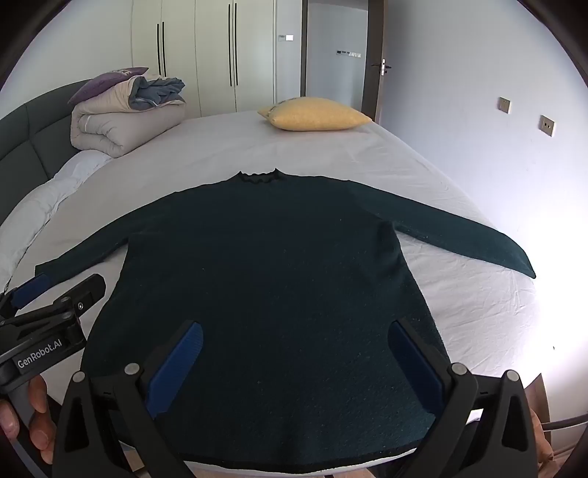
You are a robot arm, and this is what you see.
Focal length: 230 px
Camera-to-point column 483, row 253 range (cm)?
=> 33.7 centimeters.
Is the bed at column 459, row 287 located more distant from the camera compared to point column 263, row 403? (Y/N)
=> Y.
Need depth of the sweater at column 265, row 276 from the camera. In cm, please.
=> 31.1 centimeters.
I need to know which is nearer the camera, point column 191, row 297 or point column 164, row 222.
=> Point column 191, row 297.
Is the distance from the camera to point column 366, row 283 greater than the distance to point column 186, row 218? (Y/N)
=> N.
